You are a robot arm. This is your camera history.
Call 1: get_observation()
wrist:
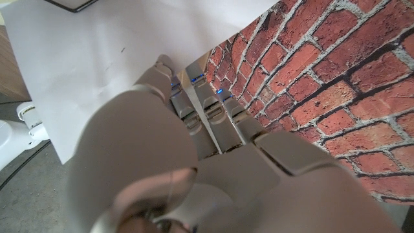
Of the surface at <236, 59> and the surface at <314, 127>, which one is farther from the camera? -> the surface at <236, 59>
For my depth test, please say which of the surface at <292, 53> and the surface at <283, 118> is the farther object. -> the surface at <283, 118>
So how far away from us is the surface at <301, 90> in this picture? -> ~48.0 cm
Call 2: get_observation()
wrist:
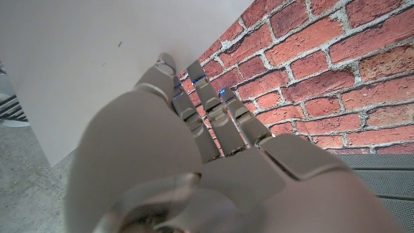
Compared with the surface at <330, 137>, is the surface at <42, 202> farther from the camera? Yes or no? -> yes
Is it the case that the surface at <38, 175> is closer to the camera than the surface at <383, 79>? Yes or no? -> no
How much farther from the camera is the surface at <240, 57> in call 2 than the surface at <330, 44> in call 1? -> 14.4 cm
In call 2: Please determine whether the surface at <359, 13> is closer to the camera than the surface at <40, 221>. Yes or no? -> yes
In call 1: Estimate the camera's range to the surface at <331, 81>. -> ~40.8 cm
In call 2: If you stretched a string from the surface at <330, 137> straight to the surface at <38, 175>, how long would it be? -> ~116.9 cm
